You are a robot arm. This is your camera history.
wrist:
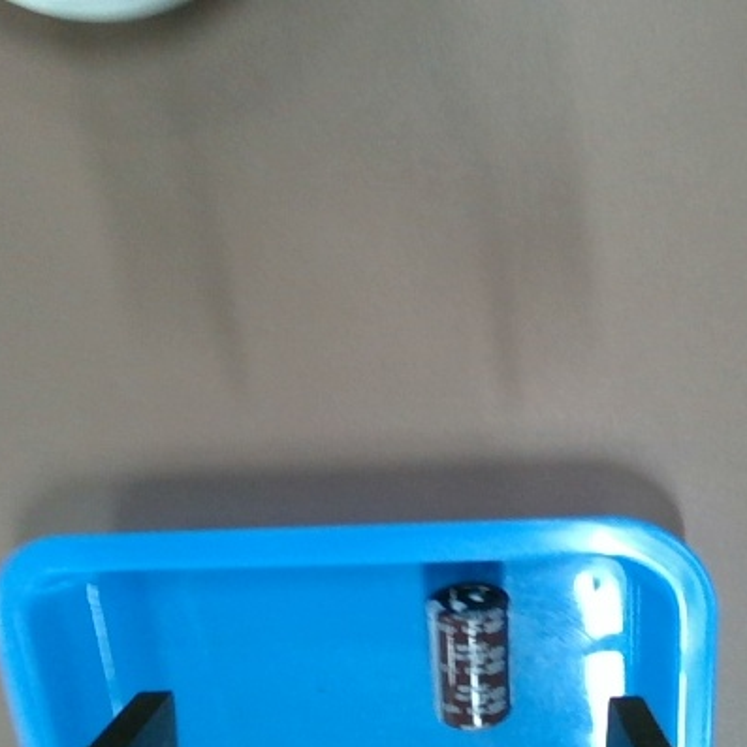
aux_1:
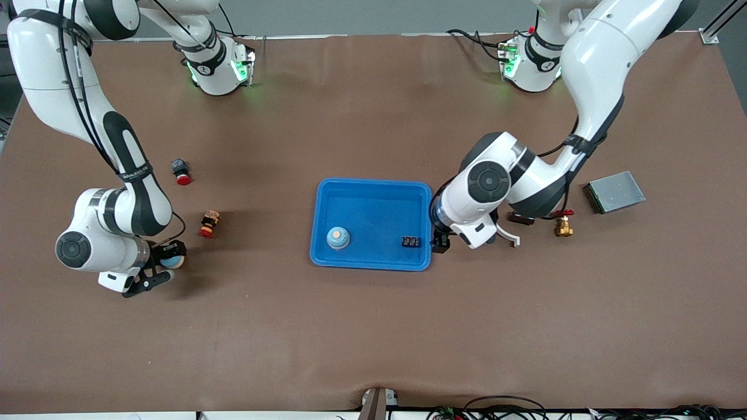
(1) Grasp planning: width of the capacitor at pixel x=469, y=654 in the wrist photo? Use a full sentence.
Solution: The capacitor at pixel x=469, y=654 in the wrist photo is roughly 0.028 meters across.
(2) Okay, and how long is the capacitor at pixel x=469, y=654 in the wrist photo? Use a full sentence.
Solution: At full length, the capacitor at pixel x=469, y=654 in the wrist photo measures close to 0.052 meters.
